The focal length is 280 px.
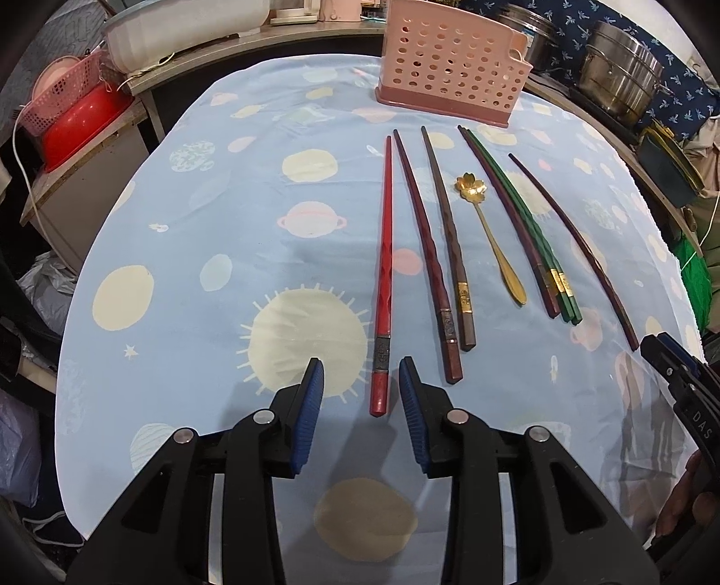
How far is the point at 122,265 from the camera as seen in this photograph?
14.8cm

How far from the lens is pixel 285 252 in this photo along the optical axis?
16.3 cm

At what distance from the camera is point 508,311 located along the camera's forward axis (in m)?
0.155

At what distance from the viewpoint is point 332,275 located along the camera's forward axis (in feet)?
0.519

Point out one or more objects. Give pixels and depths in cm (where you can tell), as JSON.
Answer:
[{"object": "pink perforated utensil basket", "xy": [450, 59]}, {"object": "blue patterned tablecloth", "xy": [179, 279], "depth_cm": 14.9}, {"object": "red chopstick", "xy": [384, 269], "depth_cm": 16.0}, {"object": "gold spoon", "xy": [488, 229], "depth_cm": 18.8}]

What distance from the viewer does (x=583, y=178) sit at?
251 mm

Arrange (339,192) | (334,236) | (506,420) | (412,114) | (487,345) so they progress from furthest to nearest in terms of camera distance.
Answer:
(412,114), (339,192), (334,236), (487,345), (506,420)

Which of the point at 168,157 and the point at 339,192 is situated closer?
the point at 339,192

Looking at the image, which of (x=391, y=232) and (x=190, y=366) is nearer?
(x=190, y=366)

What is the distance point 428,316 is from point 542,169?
0.821ft

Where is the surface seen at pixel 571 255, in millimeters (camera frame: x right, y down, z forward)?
(181, -31, 185)

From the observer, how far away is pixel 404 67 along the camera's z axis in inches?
9.28

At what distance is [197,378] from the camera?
4.76 inches

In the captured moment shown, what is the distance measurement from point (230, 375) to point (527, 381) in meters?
0.162

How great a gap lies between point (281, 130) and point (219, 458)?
0.894 feet

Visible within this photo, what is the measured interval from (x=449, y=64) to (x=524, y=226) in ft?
0.685

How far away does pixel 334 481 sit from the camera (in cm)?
10.4

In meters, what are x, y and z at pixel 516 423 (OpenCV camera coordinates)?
(0.085, 0.071, 0.121)
